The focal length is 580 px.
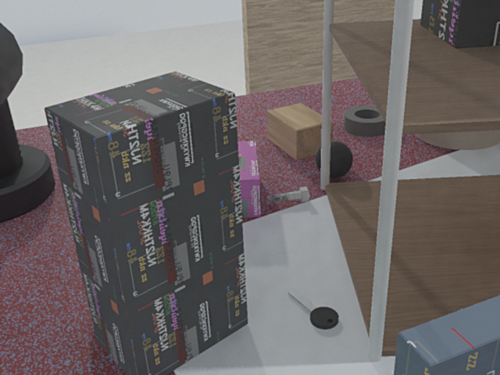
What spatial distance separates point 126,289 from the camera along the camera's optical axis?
333mm

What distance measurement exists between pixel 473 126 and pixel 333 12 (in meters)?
0.238

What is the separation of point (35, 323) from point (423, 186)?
38.0 centimetres

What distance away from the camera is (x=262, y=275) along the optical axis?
1.549 ft

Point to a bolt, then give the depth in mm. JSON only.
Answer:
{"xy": [290, 196], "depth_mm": 567}

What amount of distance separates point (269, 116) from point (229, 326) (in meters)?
0.343

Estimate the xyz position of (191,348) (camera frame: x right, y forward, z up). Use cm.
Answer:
(-3.9, 38.9, -10.9)

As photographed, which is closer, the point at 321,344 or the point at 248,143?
the point at 321,344

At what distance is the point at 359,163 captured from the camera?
25.49 inches

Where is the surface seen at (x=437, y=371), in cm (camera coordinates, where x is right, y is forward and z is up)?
(9.6, 29.6, -9.4)

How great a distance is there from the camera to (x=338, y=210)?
1.790 feet

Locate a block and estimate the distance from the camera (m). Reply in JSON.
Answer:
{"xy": [296, 130], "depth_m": 0.642}

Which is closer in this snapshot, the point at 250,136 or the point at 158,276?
the point at 158,276

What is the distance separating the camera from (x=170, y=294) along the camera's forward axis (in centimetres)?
35.8

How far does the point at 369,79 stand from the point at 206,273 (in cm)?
16.5

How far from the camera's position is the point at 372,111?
2.419 feet

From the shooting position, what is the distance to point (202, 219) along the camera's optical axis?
13.94 inches

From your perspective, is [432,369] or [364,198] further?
[364,198]

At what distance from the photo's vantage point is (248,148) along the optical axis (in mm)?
595
